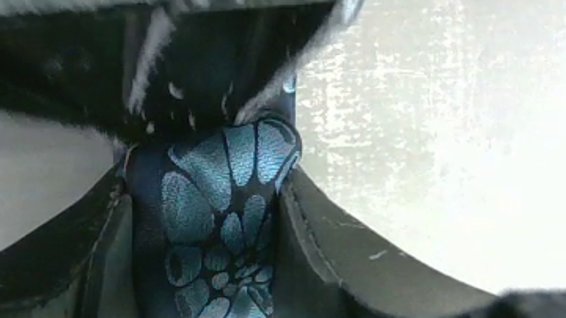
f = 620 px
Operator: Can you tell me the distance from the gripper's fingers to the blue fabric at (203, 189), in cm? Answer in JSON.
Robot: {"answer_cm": 3}
